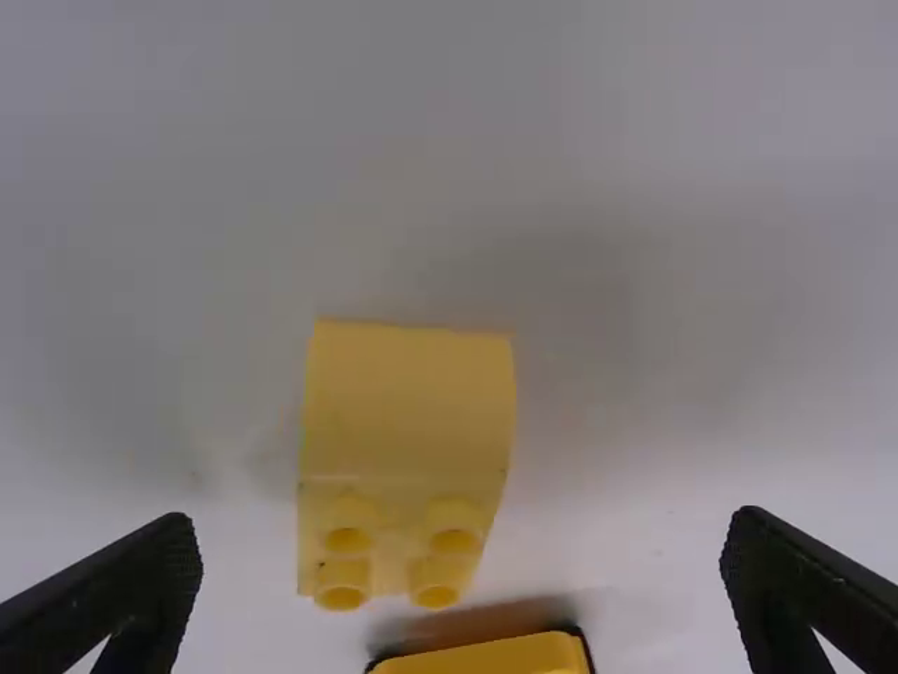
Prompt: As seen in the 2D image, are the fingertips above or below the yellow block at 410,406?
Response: below

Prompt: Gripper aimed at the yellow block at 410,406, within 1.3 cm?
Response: no

